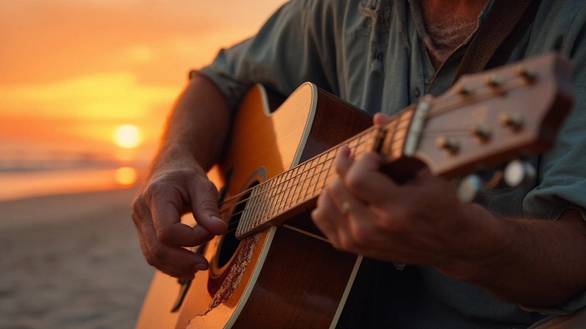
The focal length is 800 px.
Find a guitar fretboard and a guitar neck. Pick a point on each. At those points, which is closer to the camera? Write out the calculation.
Guitar fretboard: at (315, 176), depth ≈ 86.6 cm
Guitar neck: at (437, 135), depth ≈ 69.7 cm
Comparison: 69.7 < 86.6
Closer: guitar neck
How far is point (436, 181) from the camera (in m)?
0.71
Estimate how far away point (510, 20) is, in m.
1.01
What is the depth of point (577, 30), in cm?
93.8
